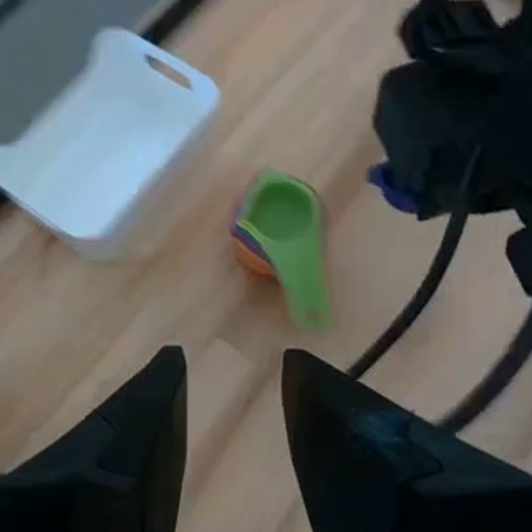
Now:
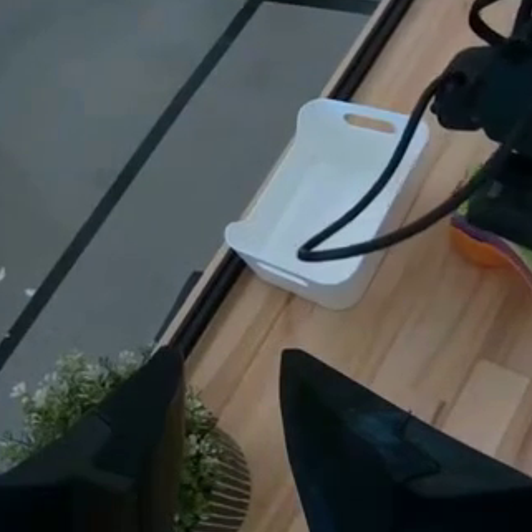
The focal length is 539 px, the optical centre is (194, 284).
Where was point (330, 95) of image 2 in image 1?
[143, 30]
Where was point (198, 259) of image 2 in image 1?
hidden
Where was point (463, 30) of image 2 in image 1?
[288, 1]
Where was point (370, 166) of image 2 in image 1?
[164, 118]
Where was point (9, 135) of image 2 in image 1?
out of view
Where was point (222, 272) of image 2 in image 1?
out of view
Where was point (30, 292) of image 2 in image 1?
out of view
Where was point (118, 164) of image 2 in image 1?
out of view
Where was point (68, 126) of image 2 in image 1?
out of view
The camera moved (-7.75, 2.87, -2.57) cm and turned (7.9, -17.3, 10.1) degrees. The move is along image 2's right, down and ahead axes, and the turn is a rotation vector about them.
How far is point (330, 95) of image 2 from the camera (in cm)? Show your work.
In image 1: (143, 30)
Lens distortion: small
Without the rotation = (143, 30) rotated by (-7.9, 17.3, -10.1) degrees = (269, 113)
Parallax in x = 269 - 330 = -61 px
Pixels from centre = 269 - 194 = 75 px
Depth = (focal length × move right - pixels from centre × move ahead) / parallax = (539 × (-7.75) - 75 × (-2.57)) / (-61) = (-4177.25 - (-192.75)) / (-61) = -3984.5 / (-61) = 65.3 cm
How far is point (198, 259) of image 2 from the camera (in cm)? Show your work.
In image 1: hidden, so can't triangulate
Depth by eye ≈ 169.4 cm
